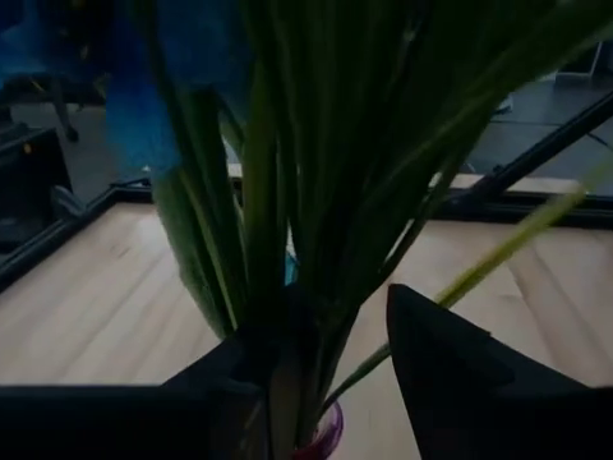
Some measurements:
Input: Camera distance of the spot at (x=290, y=313), in centimeters? Answer in JSON.
Output: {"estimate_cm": 8.7}
Input: How far does the spot at (x=219, y=178) lie from the point of view of this shot, in centimeters? Answer in JSON.
Output: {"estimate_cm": 8.5}
Input: Estimate how far from the lens the spot at (x=433, y=64) is. Answer in centimeters. Answer in JSON.
Output: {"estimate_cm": 7.1}
Input: Compare the spot at (x=123, y=194) with the spot at (x=134, y=252): which one is closer to the camera? Answer in JSON.
Output: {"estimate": "spot at (x=134, y=252)"}
Input: Which sits further from the lens, the spot at (x=328, y=116) or the spot at (x=130, y=196)? Answer in JSON.
Output: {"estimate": "spot at (x=130, y=196)"}
Input: Give the 3D distance separating the spot at (x=290, y=313) and the spot at (x=433, y=64). Answer in centimeters. Answer in JSON.
Output: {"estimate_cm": 5.5}
Input: Next, the distance between the spot at (x=328, y=116) and the spot at (x=123, y=194). Answer in centimeters. Answer in JSON.
Output: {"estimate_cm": 60.4}
